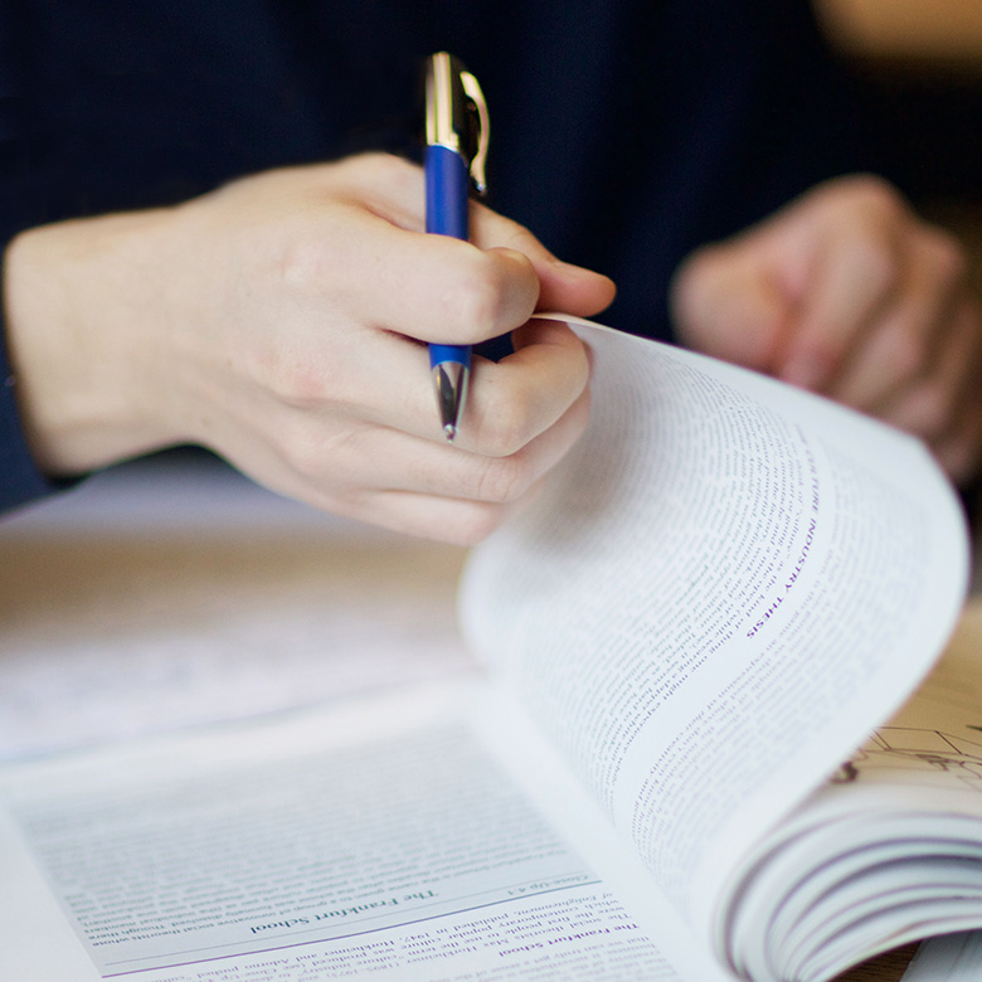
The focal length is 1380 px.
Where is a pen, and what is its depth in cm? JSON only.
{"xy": [451, 199], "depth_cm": 41.6}
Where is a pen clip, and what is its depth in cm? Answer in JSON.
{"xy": [457, 115], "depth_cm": 43.9}
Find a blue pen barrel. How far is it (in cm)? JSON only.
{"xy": [448, 220], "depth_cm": 41.2}
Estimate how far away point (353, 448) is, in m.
0.44
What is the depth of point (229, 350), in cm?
44.5
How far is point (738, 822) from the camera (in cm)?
37.4
